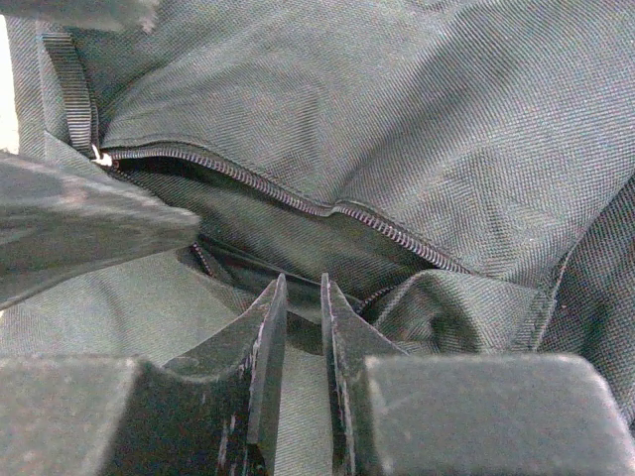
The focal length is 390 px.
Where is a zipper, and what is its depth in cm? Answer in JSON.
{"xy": [192, 154], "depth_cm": 15.3}
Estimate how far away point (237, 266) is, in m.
0.177
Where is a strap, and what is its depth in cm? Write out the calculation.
Location: (82, 118)
Opposite edges: (63, 97), (89, 90)
Size in the image = √((89 − 63)² + (97 − 90)²) = 27 px
Physical size ≈ 1.0 cm
Depth = focal length × physical size / size in the image = 390 × 1.0 / 27 = 14.4 cm
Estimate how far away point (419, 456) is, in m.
0.032
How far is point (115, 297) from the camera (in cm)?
19.3
